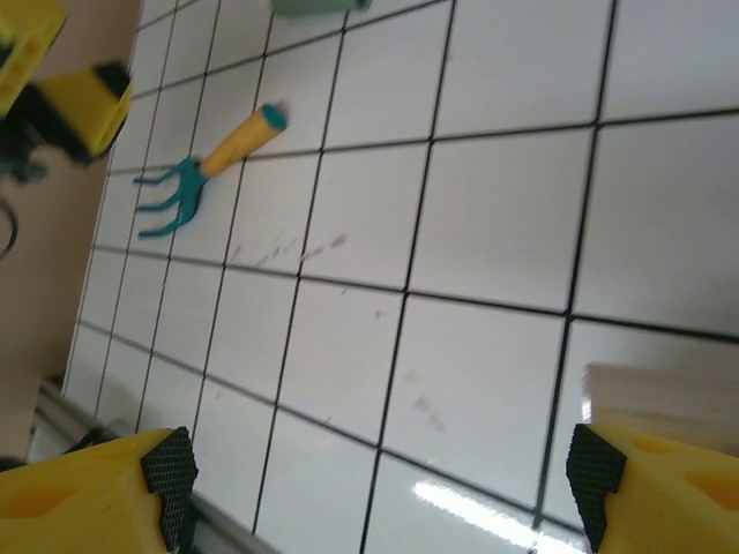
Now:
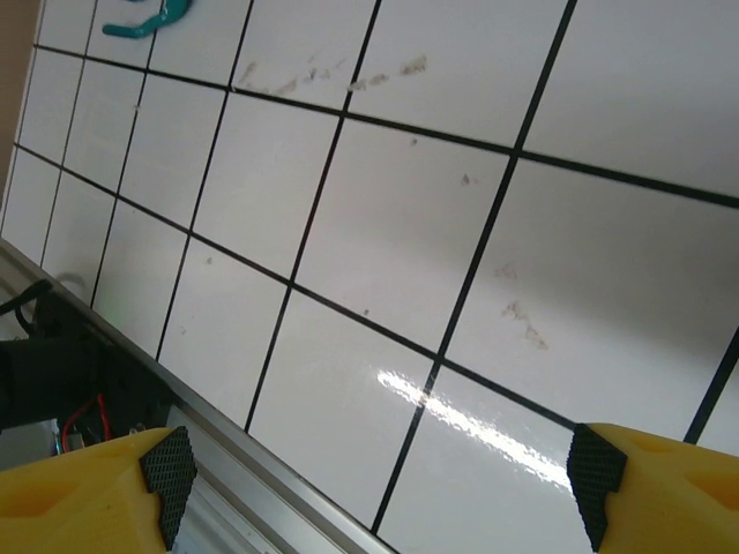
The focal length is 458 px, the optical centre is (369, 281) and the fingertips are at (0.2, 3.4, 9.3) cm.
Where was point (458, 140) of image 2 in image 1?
[369, 288]
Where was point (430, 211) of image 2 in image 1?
[359, 339]
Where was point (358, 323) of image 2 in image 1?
[324, 429]
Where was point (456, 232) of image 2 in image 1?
[377, 352]
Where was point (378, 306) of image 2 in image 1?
[335, 414]
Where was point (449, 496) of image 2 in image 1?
out of view
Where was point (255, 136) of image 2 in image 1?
[244, 297]
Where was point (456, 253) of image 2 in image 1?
[378, 366]
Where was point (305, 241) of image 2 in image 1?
[283, 368]
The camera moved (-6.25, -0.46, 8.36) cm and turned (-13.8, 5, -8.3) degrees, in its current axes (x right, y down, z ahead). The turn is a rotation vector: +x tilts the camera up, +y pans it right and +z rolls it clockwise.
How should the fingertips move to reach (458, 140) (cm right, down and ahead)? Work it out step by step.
Match in image 1: (369, 288)
Lens distortion: small
Without the rotation = (369, 288) rotated by (13.8, -5, 8.3) degrees = (335, 173)
Parallax in x = 335 - 458 = -123 px
Pixels from centre = 335 - 369 = -34 px
Depth = (focal length * move right - pixels from centre * move ahead) / parallax = (458 * (-6.25) - (-34) * 8.36) / (-123) = (-2862.5 - (-284.24)) / (-123) = -2578.26 / (-123) = 21.0 cm
Right of the camera = (x - centre x) * depth / focal length = (458 - 369) * 21.0 / 458 = 4.1 cm
Down from the camera = (y - centre y) * depth / focal length = (140 - 281) * 21.0 / 458 = -6.5 cm
Offset = (right, down, depth) - fingertips = (4.1, -6.5, 21.0) - (0.2, 3.4, 9.3) = (3.9, -9.9, 11.7) cm
Between the fingers? no
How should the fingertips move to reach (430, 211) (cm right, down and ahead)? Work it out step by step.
Match in image 1: (359, 339)
Lens distortion: small
Without the rotation = (359, 339) rotated by (13.8, -5, 8.3) degrees = (319, 223)
Parallax in x = 319 - 430 = -111 px
Pixels from centre = 319 - 369 = -50 px
Depth = (focal length * move right - pixels from centre * move ahead) / parallax = (458 * (-6.25) - (-50) * 8.36) / (-111) = (-2862.5 - (-418)) / (-111) = -2444.5 / (-111) = 22.0 cm
Right of the camera = (x - centre x) * depth / focal length = (430 - 369) * 22.0 / 458 = 2.9 cm
Down from the camera = (y - centre y) * depth / focal length = (211 - 281) * 22.0 / 458 = -3.4 cm
Offset = (right, down, depth) - fingertips = (2.9, -3.4, 22.0) - (0.2, 3.4, 9.3) = (2.7, -6.8, 12.7) cm
Between the fingers? no
